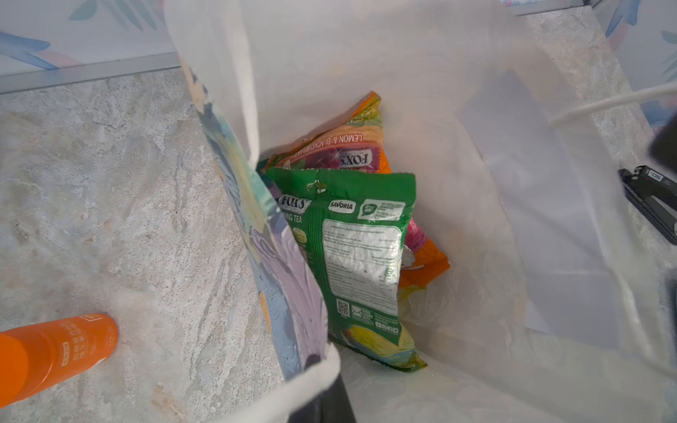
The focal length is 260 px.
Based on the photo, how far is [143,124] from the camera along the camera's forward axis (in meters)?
0.33

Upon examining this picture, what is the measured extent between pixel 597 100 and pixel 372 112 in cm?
57.5

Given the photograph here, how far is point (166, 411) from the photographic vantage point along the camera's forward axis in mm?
267

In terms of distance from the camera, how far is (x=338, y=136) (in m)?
0.20

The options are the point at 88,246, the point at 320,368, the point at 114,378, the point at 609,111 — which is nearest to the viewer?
the point at 320,368

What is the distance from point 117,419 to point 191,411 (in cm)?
7.6

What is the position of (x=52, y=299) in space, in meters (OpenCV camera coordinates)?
(-0.323, 0.093, 0.266)

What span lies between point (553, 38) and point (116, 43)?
746 mm

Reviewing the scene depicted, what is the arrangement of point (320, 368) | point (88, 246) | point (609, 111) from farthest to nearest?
1. point (609, 111)
2. point (88, 246)
3. point (320, 368)

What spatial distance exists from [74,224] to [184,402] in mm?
237

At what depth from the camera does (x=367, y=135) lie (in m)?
0.19

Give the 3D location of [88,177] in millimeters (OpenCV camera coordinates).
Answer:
(-311, -40, 300)

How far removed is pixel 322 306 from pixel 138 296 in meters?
0.32

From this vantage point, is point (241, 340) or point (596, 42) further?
point (596, 42)

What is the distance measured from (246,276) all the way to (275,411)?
0.28 metres

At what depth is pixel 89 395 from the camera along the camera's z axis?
25.4 centimetres

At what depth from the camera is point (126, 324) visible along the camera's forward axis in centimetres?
27.6

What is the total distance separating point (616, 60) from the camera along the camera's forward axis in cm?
55.6

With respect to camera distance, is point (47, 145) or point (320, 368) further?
point (47, 145)

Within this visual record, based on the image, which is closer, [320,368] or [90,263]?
[320,368]

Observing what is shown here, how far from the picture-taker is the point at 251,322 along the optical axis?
0.30 metres

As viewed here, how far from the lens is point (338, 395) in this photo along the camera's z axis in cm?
7.1

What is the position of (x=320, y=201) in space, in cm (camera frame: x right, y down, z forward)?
(-1.4, -0.6, 18.4)
